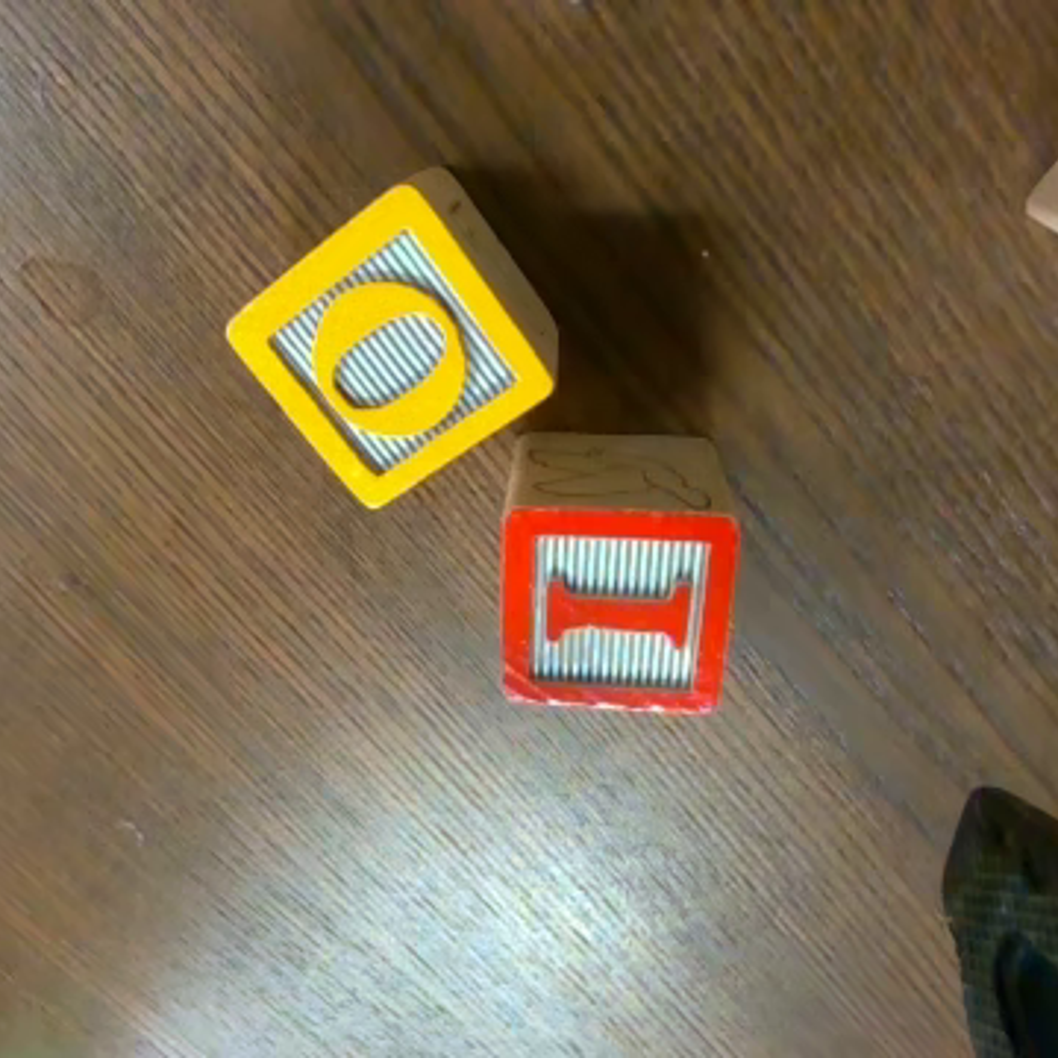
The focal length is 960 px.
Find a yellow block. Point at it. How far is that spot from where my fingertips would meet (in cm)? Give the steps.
Where the fingertips would meet: pixel (408, 868), depth ≈ 9.5 cm
Yellow block: pixel (412, 265), depth ≈ 11.2 cm
Forward = object depth − fingertip depth = 11.2 − 9.5 = 1.7 cm
Right of the fingertips ≈ 0.0 cm
Down from the fingertips ≈ -6.5 cm
Distance = √(forward² + right² + down²) = √(1.7² + 0.0² + (-6.5)²) = 6.7 cm
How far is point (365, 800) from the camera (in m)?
0.185
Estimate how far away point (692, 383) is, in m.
0.142
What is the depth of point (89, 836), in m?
0.201
